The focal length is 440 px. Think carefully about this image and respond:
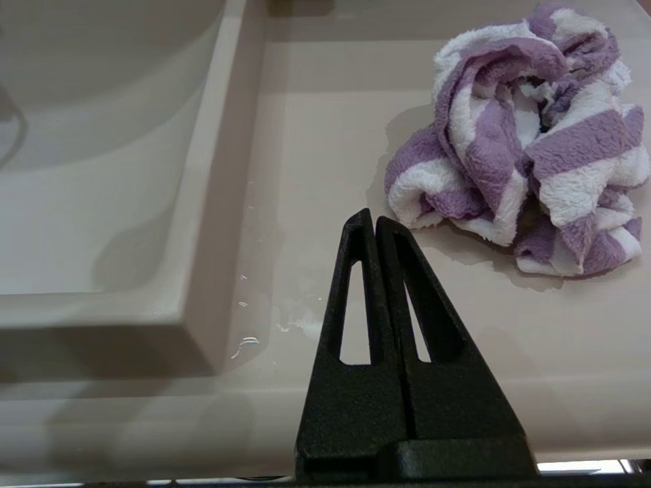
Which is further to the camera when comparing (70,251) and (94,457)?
(70,251)

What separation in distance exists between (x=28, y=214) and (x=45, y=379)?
18.4 cm

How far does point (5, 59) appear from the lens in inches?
16.21

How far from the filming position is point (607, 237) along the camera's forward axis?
225mm

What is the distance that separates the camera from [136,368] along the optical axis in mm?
211

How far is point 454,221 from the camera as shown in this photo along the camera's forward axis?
247 millimetres

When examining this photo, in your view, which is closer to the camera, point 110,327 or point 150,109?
point 110,327

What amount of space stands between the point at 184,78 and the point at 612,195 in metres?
0.337

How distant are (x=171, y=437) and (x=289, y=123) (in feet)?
0.731

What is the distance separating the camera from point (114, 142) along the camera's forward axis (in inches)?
15.10

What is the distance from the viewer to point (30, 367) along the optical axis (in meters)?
0.208

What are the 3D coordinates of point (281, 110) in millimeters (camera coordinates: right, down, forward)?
(-33, -102, 335)

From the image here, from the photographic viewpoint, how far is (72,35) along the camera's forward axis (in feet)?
1.295

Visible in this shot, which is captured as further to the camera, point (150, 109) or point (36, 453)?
point (150, 109)

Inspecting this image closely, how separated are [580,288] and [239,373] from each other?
188 mm

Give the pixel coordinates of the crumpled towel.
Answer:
(520,141)

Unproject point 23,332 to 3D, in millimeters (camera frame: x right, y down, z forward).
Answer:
(-123, 36, 183)

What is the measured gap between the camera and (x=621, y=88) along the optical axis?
0.259 meters
